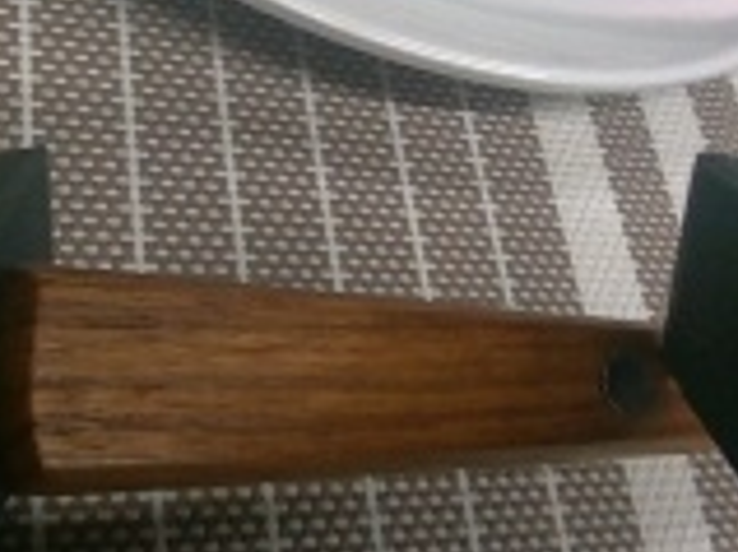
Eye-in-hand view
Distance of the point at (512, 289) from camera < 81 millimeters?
No

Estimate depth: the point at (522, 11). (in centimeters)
14.4 centimeters

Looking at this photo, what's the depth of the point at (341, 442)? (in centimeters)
8.3 centimeters

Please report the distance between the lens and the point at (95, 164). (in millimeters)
120 millimeters

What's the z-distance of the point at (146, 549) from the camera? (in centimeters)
10.7 centimeters

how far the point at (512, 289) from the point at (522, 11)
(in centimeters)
4.0 centimeters

